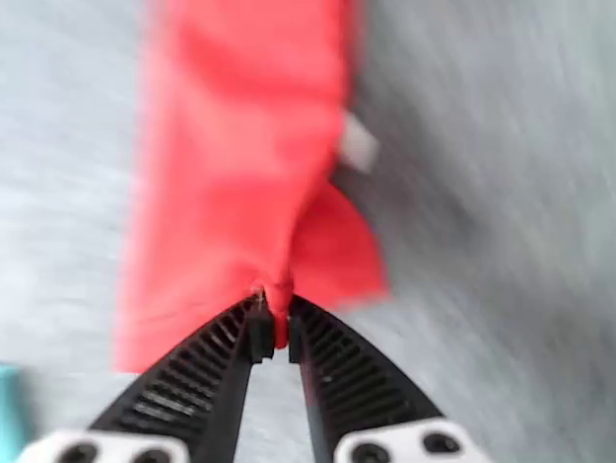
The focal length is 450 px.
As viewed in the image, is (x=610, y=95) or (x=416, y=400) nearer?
(x=416, y=400)

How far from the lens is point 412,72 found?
18.5 cm

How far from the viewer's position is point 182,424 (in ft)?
0.264

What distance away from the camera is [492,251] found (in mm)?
176

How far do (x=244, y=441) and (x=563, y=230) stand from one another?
0.156 meters

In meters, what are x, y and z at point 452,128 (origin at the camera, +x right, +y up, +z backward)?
(0.058, 0.041, -0.181)

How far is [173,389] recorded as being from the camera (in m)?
0.089

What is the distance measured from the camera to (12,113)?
24.8 cm

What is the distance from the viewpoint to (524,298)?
0.565 feet

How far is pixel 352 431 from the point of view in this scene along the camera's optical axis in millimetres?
81

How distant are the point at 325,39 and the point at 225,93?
4.5 centimetres

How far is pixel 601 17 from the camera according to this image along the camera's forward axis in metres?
0.166

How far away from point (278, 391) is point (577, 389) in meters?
0.115

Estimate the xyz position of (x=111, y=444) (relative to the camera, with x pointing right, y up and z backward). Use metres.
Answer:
(-0.032, -0.034, -0.072)

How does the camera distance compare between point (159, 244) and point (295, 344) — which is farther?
point (159, 244)

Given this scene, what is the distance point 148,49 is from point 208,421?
0.197 meters

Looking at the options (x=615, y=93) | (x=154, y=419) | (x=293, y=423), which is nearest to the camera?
(x=154, y=419)

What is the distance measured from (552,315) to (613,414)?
3.8 centimetres

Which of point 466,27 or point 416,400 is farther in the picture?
point 466,27

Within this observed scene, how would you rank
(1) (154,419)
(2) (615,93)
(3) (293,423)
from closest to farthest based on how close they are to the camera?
1. (1) (154,419)
2. (2) (615,93)
3. (3) (293,423)

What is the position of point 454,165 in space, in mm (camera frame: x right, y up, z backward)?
(58, 26, -180)

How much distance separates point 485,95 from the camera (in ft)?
0.581

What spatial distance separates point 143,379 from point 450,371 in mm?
125
